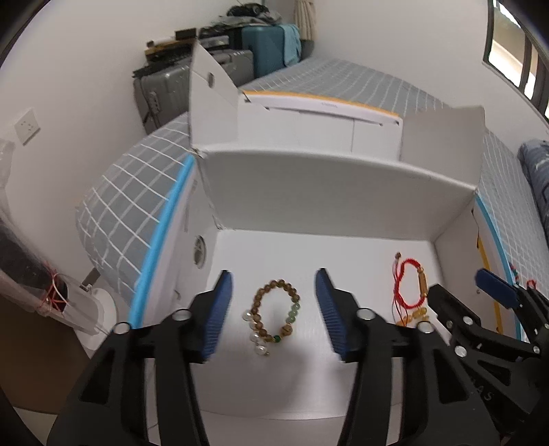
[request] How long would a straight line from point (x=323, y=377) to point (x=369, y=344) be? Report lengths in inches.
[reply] 6.1 in
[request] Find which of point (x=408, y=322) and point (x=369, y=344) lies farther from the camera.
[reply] point (x=408, y=322)
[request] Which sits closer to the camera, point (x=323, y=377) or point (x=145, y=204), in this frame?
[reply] point (x=323, y=377)
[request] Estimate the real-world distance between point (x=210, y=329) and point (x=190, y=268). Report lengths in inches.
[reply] 4.4 in
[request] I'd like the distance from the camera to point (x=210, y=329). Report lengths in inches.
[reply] 3.0 in
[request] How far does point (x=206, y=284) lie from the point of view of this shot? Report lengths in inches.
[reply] 8.6 in
